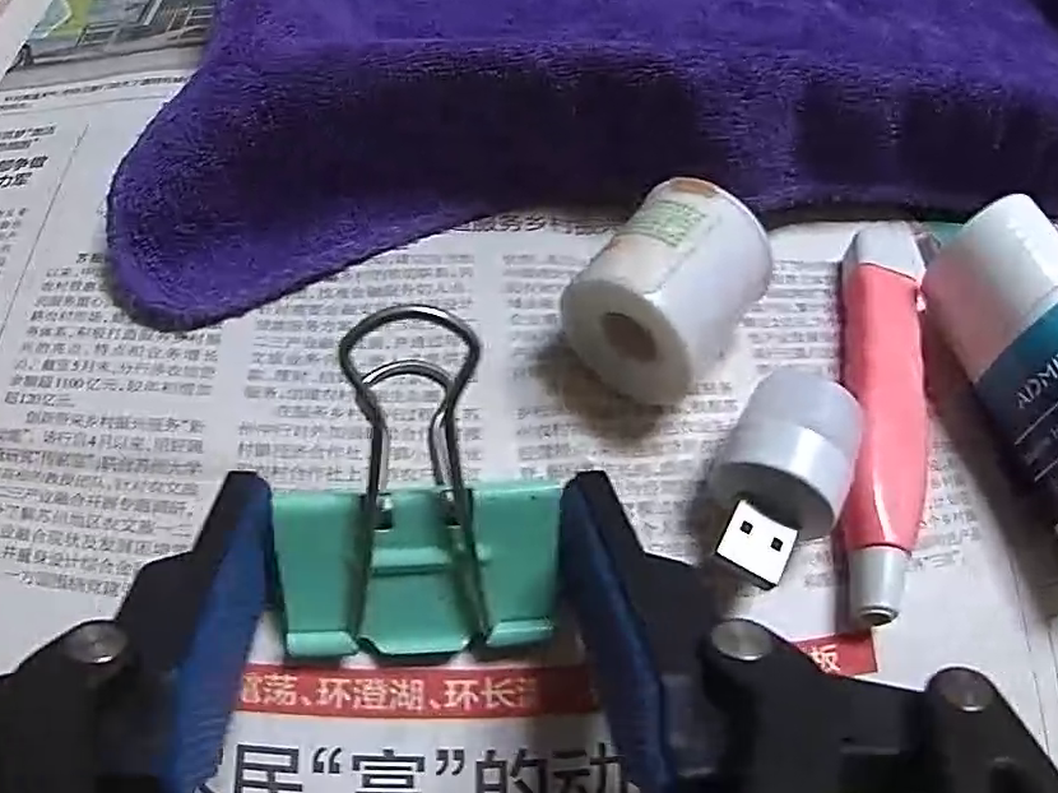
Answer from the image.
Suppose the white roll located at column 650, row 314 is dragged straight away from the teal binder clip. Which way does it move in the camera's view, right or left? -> right
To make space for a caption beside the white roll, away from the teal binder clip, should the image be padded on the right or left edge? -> right
